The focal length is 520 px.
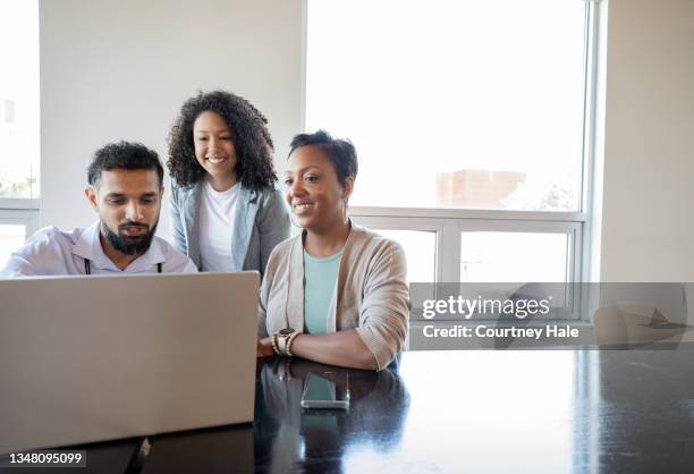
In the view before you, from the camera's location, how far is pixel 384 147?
320cm

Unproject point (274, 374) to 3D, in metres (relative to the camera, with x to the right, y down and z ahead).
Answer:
(-0.19, 0.36, 1.35)

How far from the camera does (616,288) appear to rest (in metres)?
3.41

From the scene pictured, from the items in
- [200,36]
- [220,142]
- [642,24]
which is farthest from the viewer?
[642,24]

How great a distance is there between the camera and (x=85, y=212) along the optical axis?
2.76 metres

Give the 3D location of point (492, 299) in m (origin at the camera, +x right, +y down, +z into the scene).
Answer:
(0.98, 0.42, 3.46)

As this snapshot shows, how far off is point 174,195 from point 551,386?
1.61 m

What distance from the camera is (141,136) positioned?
2785mm

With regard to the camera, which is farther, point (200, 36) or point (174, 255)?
point (200, 36)

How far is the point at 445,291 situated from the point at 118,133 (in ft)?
7.09

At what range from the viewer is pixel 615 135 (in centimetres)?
336

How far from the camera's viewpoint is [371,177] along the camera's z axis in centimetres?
318

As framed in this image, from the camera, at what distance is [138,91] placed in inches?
110

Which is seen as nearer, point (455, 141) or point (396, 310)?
point (396, 310)

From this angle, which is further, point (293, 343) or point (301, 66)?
point (301, 66)

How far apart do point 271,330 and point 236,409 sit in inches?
29.3

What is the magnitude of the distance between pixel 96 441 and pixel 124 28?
8.19ft

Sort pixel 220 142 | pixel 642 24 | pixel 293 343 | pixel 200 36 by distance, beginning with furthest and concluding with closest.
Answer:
pixel 642 24 → pixel 200 36 → pixel 220 142 → pixel 293 343

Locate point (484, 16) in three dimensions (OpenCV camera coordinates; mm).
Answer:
(884, -1415, 3318)

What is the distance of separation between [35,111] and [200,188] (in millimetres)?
1459

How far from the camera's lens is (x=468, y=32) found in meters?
3.30

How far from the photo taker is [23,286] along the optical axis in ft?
2.67

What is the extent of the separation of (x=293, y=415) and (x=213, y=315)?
0.93 feet
